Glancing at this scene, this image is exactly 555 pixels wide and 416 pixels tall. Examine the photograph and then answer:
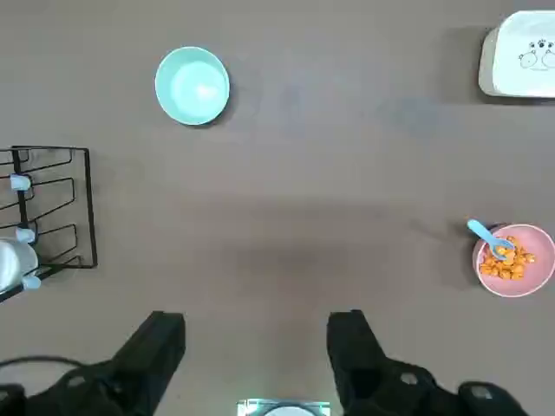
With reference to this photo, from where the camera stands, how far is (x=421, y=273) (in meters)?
0.646

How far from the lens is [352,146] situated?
1.950 ft

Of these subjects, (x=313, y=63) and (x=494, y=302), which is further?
(x=494, y=302)

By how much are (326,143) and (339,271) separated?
24.5 cm

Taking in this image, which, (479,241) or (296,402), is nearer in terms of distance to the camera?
(479,241)

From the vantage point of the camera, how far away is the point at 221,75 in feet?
1.842

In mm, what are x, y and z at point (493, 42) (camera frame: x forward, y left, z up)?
(511, -328, 260)

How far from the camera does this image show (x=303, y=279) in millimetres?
651

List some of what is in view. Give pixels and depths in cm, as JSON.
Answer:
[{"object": "blue spoon", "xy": [486, 237], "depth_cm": 55.5}, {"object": "green bowl", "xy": [192, 84], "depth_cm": 57.3}, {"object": "pink bowl", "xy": [516, 259], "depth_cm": 60.6}]

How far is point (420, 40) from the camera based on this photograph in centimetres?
55.6

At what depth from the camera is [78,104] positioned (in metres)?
0.583

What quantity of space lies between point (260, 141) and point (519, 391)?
74.3cm

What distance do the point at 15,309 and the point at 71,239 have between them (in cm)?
20.2

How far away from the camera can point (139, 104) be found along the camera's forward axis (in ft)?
1.909

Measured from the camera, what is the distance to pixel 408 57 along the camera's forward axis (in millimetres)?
562

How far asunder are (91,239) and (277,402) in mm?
507

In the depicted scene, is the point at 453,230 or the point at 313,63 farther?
the point at 453,230

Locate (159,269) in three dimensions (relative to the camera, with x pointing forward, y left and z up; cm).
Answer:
(65.0, 23.3, -11.4)
